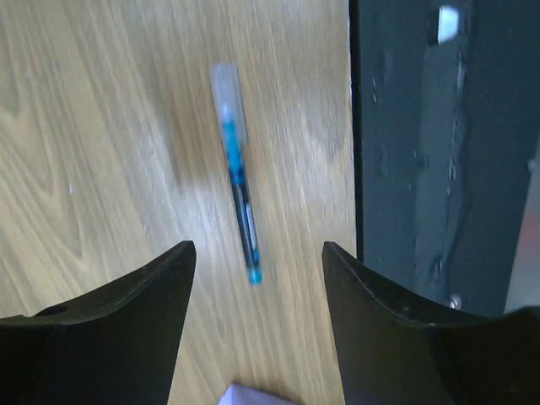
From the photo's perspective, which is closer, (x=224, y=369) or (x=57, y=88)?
(x=57, y=88)

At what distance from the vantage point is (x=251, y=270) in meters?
0.225

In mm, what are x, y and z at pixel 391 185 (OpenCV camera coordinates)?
(80, -14, 223)

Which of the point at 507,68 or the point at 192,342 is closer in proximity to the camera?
the point at 507,68

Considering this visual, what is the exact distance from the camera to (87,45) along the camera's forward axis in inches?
6.55

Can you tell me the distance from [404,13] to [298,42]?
62 mm

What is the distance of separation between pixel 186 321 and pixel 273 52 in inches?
7.54

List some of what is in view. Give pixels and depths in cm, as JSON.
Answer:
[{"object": "black rail", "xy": [439, 152], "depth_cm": 21.6}]

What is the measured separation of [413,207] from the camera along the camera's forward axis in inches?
9.11

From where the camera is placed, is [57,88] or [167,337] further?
[57,88]

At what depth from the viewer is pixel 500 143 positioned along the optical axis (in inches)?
8.56

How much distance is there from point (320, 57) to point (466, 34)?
0.087 meters

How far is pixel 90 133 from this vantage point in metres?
0.183

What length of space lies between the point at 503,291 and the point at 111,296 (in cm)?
30.5

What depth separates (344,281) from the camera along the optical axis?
10.3 cm

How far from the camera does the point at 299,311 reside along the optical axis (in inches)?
10.05

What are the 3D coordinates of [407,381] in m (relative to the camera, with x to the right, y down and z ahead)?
(0.025, 0.033, 0.061)

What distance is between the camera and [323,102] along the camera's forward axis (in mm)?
194
